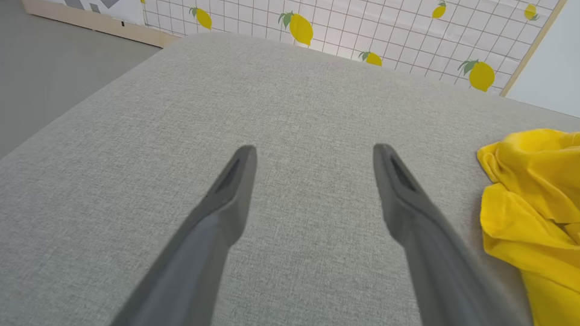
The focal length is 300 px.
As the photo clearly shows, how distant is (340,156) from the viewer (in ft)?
0.849

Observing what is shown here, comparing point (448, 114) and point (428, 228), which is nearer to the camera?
point (428, 228)

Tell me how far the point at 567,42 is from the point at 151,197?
49.57 inches

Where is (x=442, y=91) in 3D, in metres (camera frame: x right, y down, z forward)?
(0.211, -0.099, 0.387)

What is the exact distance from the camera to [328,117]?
0.975ft

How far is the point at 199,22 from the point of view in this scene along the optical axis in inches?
37.30

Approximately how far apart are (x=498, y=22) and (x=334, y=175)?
0.834 meters

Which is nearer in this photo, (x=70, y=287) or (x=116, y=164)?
(x=70, y=287)

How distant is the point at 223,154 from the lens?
9.82 inches

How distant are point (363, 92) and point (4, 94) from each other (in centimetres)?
98.6

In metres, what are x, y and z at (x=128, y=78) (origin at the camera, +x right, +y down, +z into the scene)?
(-0.181, -0.095, 0.327)

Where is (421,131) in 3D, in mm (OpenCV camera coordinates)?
(139, -34, 301)

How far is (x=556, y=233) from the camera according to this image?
202 millimetres

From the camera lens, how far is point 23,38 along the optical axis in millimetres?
982

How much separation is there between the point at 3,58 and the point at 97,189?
108.2 cm

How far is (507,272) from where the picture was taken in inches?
7.97

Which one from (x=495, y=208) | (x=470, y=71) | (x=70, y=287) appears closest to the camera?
(x=70, y=287)

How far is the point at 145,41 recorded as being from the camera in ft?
3.425

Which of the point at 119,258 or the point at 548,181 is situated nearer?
the point at 119,258

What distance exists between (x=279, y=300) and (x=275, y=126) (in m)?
0.153

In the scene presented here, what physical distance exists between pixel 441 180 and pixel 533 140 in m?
0.109

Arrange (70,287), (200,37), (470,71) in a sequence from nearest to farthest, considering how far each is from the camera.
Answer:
(70,287) < (200,37) < (470,71)

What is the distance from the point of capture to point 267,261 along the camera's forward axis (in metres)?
0.193
